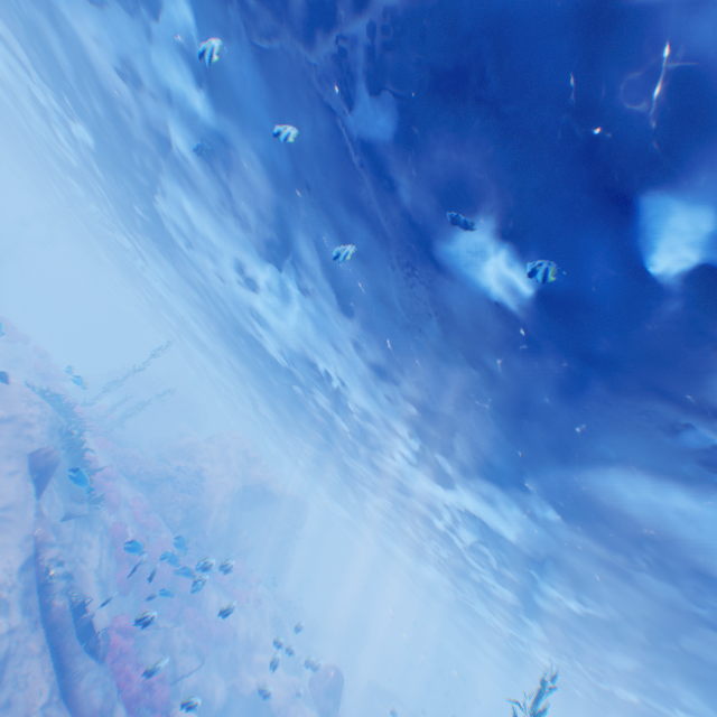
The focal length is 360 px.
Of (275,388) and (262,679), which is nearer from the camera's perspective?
(262,679)

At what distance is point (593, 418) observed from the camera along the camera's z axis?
27.4 feet

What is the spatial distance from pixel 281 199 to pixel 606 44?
8.67 m

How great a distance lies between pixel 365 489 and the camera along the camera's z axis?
2912 centimetres

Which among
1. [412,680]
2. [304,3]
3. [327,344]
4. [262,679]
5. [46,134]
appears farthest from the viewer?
[412,680]

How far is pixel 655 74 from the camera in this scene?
429 cm

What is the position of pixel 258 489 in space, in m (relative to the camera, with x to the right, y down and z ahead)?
(-8.74, 11.38, 31.27)

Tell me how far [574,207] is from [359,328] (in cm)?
812

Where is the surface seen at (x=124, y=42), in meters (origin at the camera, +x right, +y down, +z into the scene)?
(-7.34, -9.95, 11.27)

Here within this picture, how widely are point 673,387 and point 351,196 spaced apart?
791 cm

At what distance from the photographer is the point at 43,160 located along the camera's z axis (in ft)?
102

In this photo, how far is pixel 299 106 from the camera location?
825 cm

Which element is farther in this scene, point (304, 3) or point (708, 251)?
point (304, 3)

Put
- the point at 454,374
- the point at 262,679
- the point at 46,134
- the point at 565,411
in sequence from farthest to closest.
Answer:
the point at 46,134
the point at 262,679
the point at 454,374
the point at 565,411

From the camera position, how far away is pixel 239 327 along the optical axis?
23516 mm

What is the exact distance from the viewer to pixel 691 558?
360 inches

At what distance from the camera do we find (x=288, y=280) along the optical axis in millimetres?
14328

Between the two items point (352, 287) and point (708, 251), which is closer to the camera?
point (708, 251)

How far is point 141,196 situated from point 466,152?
19909mm

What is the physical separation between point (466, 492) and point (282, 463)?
4560cm

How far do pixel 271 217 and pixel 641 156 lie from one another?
10.2m

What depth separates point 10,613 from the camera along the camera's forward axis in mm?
9406

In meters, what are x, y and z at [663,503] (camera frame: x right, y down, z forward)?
(7.32, 3.48, 8.59)
